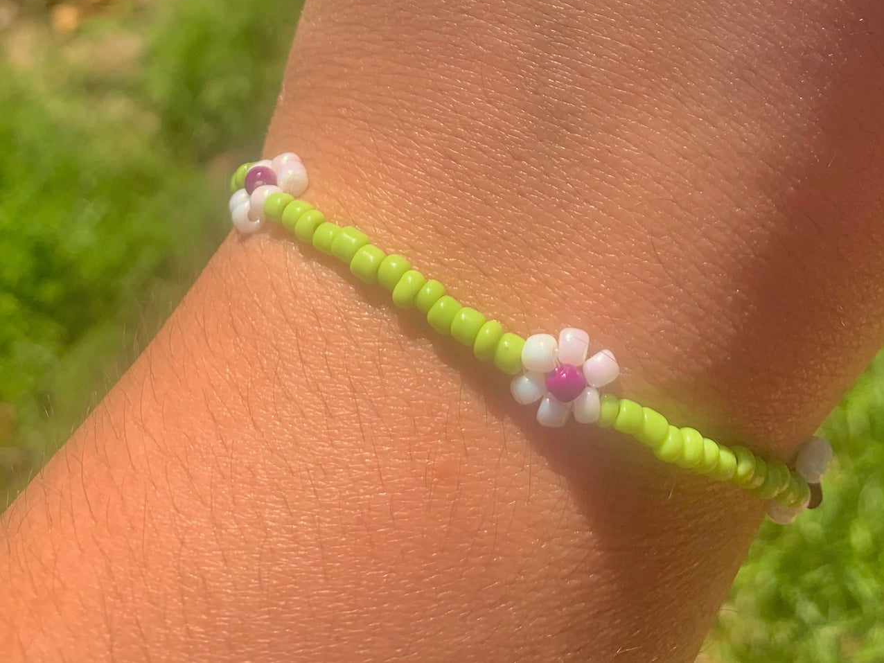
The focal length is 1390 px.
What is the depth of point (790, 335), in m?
0.123
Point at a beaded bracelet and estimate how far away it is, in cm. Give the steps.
Location: (524, 358)
Endpoints: (229, 183), (815, 503)
Span in the image = √((815 − 229)² + (503 − 183)²) = 668 px
Real span ≈ 5.7 cm
Depth = focal length × real span / span in the image = 1390 × 5.7 / 668 = 11.9 cm
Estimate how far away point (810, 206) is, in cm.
11.9
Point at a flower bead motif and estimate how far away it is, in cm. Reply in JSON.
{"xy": [564, 377], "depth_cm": 11.5}
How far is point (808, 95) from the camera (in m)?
0.117
